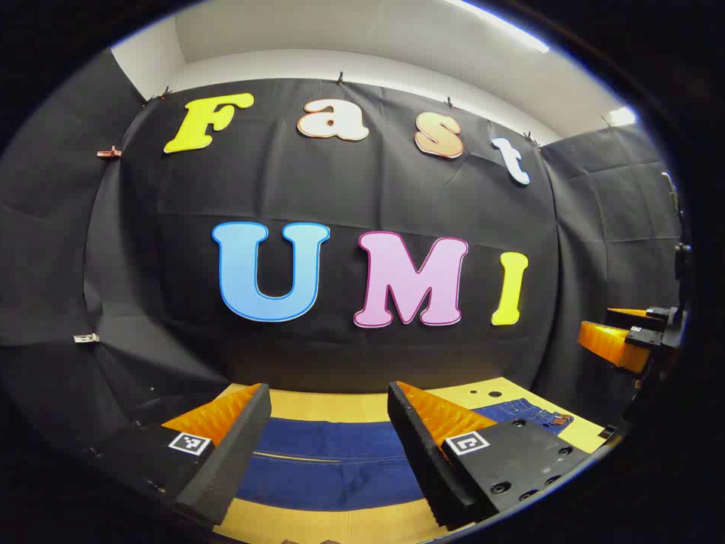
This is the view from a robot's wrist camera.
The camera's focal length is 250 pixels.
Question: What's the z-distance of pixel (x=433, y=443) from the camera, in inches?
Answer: 2.8 in

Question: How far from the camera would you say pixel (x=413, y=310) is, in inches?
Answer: 29.3 in

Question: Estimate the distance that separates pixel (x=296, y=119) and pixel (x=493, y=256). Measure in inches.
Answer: 36.0 in

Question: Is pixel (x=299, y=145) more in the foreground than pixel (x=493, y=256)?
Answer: Yes

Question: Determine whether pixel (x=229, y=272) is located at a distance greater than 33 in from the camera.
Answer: No

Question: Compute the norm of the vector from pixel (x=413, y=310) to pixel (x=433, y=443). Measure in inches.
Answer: 27.1 in

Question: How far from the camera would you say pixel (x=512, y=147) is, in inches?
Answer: 34.0 in

